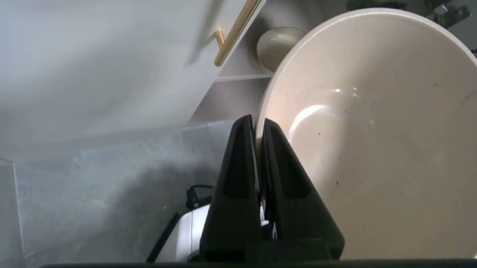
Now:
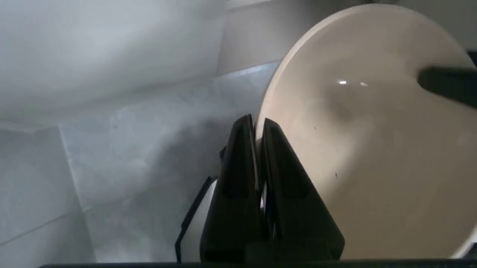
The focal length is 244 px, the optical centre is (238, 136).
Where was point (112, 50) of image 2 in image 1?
[119, 102]
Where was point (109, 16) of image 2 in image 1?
[134, 80]
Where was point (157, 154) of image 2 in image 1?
[118, 195]
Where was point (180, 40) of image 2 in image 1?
[173, 100]
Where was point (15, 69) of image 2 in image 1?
[32, 109]
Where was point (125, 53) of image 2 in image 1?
[126, 105]
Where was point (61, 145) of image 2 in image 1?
[13, 183]
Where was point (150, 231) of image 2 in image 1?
out of view
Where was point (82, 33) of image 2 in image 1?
[106, 89]
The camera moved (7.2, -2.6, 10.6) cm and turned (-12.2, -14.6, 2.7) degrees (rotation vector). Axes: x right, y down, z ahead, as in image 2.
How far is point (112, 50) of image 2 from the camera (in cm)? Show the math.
Match in image 1: (119, 102)
Lens distortion: small
Without the rotation = (119, 102) rotated by (12.2, 14.6, -2.7) degrees = (183, 56)
Parallax in x = 183 − 112 = 71 px
Pixels from centre = 183 − 238 = -55 px
Depth = (focal length × move right − pixels from centre × move ahead) ÷ parallax = (244 × 7.2 − (-55) × 10.6) ÷ 71 = (1756.8 − (-583)) ÷ 71 = 2339.8 ÷ 71 = 33.0 cm
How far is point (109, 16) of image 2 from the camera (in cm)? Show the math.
Match in image 1: (134, 80)
Lens distortion: small
Without the rotation = (134, 80) rotated by (12.2, 14.6, -2.7) degrees = (194, 32)
Parallax in x = 194 − 109 = 85 px
Pixels from centre = 194 − 238 = -44 px
Depth = (focal length × move right − pixels from centre × move ahead) ÷ parallax = (244 × 7.2 − (-44) × 10.6) ÷ 85 = (1756.8 − (-466.4)) ÷ 85 = 2223.2 ÷ 85 = 26.2 cm
